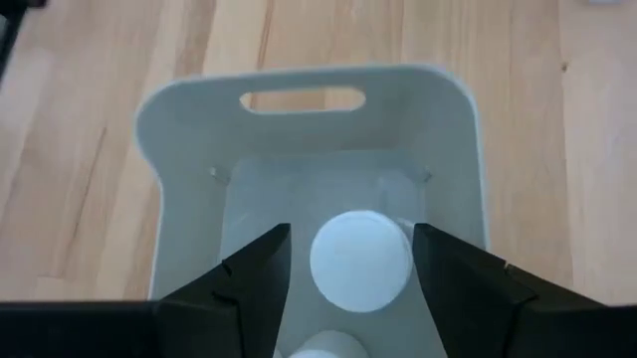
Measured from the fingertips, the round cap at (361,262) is 0.01 m away.
